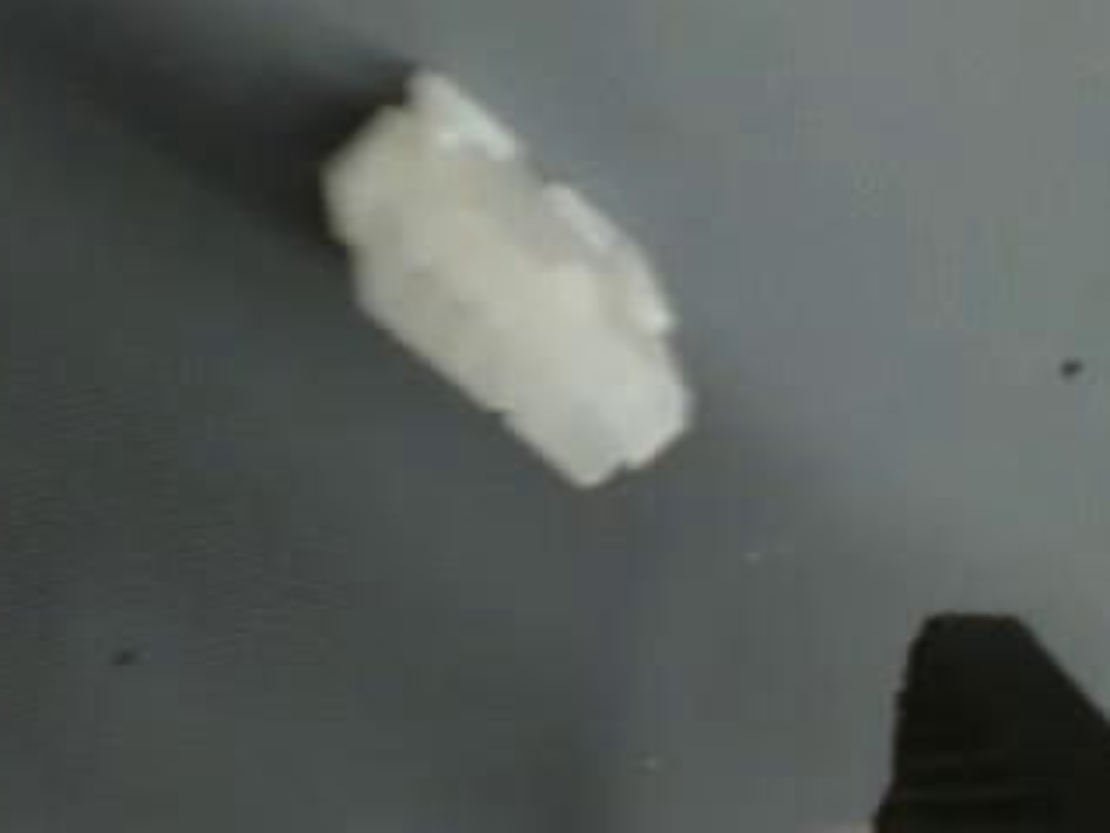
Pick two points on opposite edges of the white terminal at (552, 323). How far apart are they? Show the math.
Physical size ≈ 3.0 cm
Endpoints: (352, 144), (677, 436)
Size in the image = √((677 - 352)² + (436 - 144)²) = 437 px
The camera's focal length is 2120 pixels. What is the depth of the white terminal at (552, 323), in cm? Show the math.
Distance from the camera = focal length · physical size / size in the image = 2120 · 3.0 / 437 = 14.6 cm
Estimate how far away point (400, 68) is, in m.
0.158
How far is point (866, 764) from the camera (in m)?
0.185
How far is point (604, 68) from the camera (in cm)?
15.9
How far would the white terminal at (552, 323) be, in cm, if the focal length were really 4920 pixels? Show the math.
Distance from the camera = focal length · physical size / size in the image = 4920 · 3.0 / 437 = 33.8 cm
